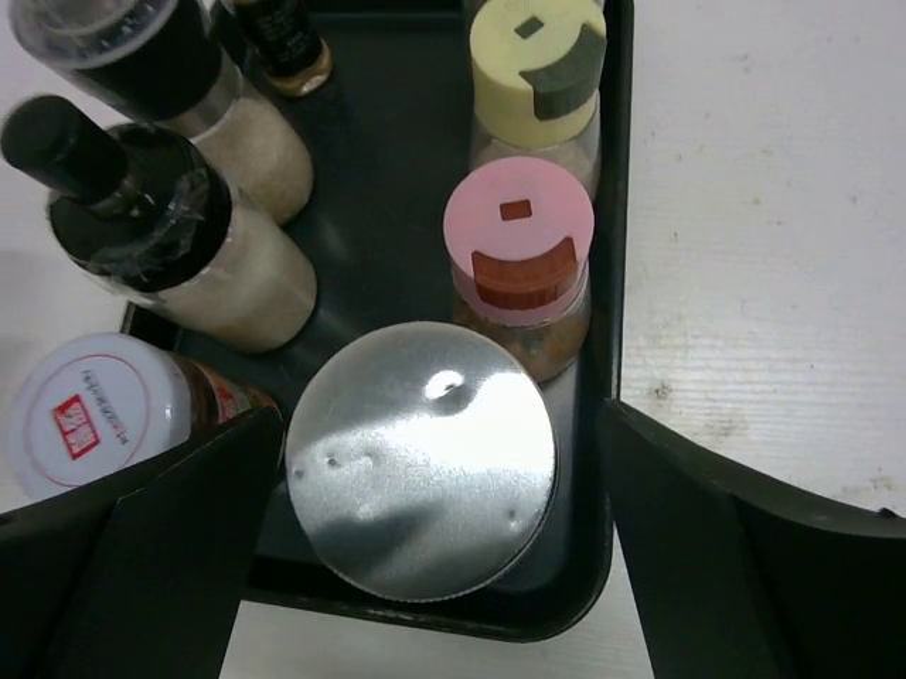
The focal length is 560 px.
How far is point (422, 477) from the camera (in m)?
0.12
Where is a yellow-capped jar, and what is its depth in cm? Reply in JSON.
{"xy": [538, 72], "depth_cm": 18.4}
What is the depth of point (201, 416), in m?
0.19
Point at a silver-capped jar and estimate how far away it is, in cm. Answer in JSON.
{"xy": [421, 459], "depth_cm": 12.0}
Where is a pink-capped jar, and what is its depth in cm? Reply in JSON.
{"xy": [520, 234], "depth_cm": 16.9}
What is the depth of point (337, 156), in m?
0.31
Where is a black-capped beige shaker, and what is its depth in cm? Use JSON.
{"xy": [135, 212], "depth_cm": 18.1}
